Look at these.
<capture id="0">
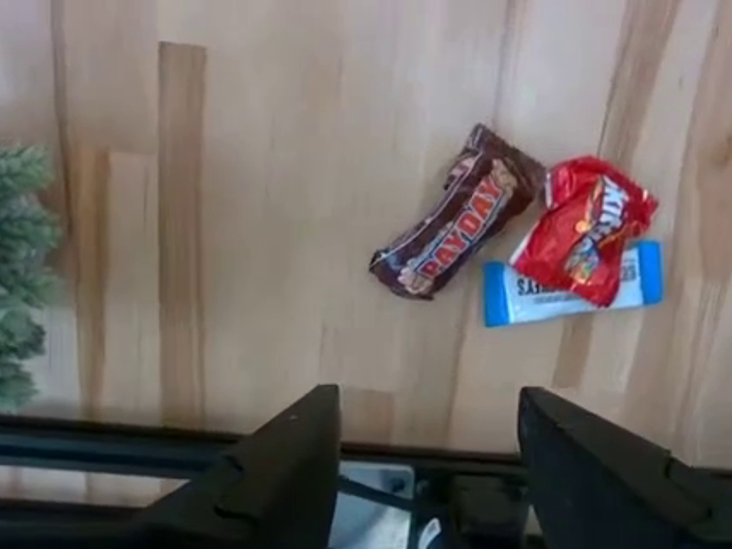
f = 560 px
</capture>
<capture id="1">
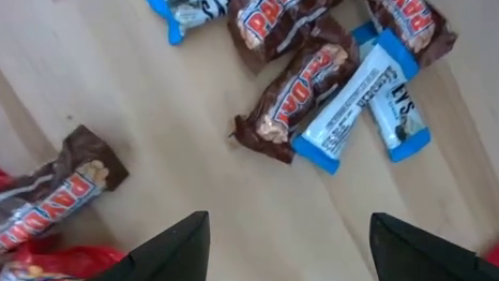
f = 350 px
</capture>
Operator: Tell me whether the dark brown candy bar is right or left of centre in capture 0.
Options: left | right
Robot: right
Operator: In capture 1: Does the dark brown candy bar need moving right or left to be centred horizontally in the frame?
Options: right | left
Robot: right
